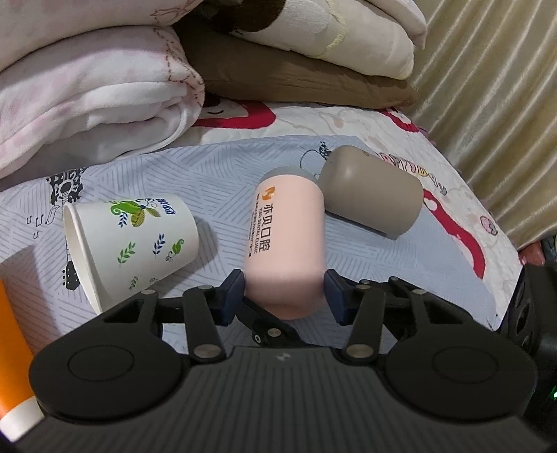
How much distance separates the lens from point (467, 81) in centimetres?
75.1

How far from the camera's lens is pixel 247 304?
13.2 cm

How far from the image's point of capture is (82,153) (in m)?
0.203

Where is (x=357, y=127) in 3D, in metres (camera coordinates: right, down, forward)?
(0.162, -0.185, 0.517)

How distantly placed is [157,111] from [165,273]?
0.561ft

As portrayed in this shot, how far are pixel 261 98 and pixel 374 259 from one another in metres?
0.327

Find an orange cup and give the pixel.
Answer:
(14, 355)

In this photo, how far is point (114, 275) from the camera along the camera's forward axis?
0.114m

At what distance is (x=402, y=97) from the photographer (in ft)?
2.042

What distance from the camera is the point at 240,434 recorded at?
3.5 centimetres

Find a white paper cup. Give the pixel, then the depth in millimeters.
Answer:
(132, 240), 126 millimeters

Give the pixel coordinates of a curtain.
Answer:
(494,87)

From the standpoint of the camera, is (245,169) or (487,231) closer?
(245,169)

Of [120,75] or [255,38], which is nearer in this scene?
[120,75]

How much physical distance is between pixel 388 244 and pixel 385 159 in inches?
10.07

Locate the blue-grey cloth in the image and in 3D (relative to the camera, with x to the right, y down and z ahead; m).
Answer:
(222, 167), at (-0.064, -0.050, 0.274)

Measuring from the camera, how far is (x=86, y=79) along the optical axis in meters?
0.154

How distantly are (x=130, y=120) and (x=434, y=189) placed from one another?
22.58 inches

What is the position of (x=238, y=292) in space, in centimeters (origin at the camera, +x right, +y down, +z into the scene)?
(-2.2, 4.0, 13.0)

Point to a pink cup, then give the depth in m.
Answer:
(284, 240), 0.156 m

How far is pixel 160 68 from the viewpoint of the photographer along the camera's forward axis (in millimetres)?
198

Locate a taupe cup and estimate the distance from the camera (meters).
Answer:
[373,192], 0.251 meters

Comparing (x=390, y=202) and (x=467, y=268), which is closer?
(x=390, y=202)
